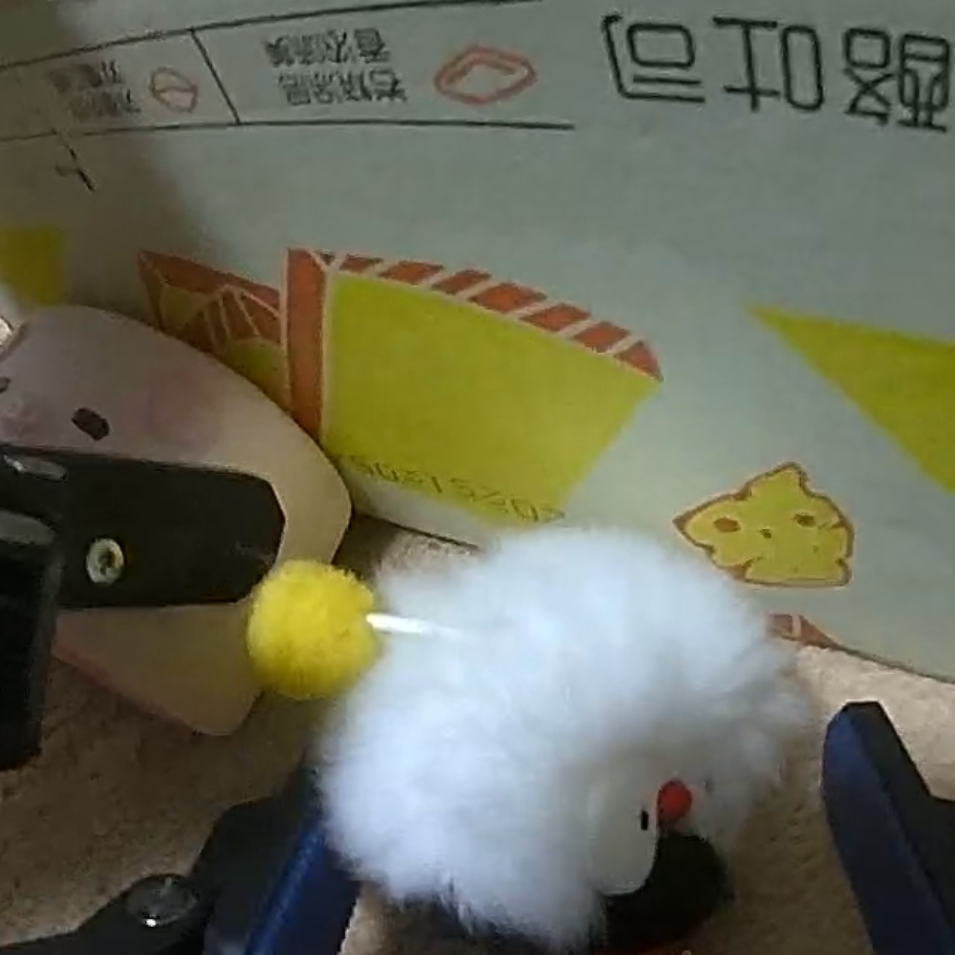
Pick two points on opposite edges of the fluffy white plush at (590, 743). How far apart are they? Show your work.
Real span ≈ 4.5 cm
Edge pixels: (376, 662), (750, 805)
Apparent span = √((750 − 376)² + (805 − 662)²) = 400 px
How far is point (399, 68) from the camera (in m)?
0.08
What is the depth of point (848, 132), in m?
0.07
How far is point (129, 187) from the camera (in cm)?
11.2
